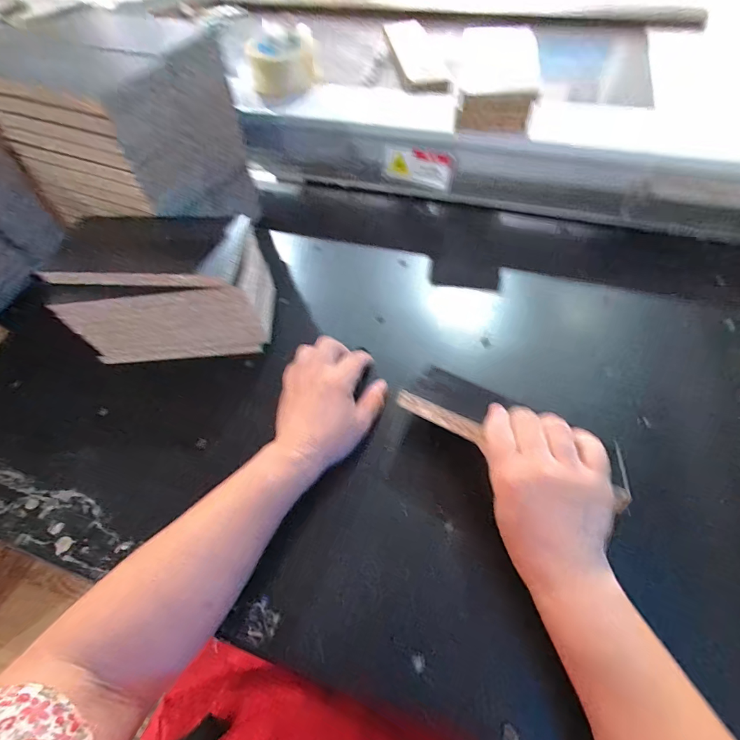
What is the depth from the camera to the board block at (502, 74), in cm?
52.8
